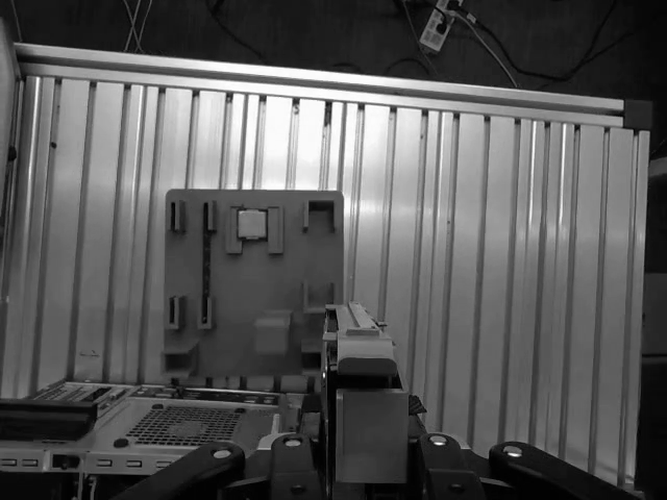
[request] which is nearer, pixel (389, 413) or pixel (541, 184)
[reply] pixel (389, 413)
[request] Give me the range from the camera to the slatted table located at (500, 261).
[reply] 515 millimetres
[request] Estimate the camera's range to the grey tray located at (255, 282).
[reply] 485 millimetres
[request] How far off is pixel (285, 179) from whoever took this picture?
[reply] 499 millimetres
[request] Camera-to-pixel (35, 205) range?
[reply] 476 millimetres
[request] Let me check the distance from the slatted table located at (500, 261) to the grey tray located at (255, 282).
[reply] 302 millimetres
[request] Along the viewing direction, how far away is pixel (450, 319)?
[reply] 508 millimetres
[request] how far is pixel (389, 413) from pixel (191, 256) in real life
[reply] 404 millimetres
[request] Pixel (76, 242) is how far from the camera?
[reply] 479 millimetres
